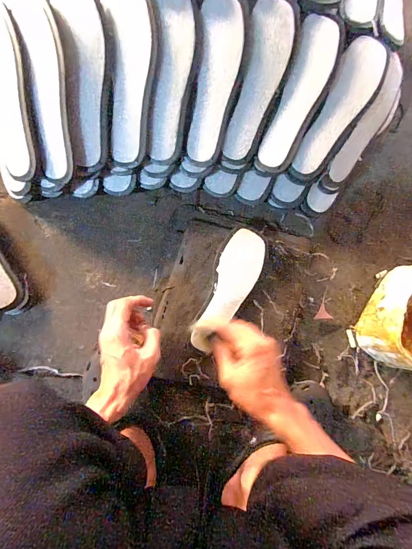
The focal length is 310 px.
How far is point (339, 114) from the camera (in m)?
0.495
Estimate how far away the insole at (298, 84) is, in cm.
49.8
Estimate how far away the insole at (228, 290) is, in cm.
54.4
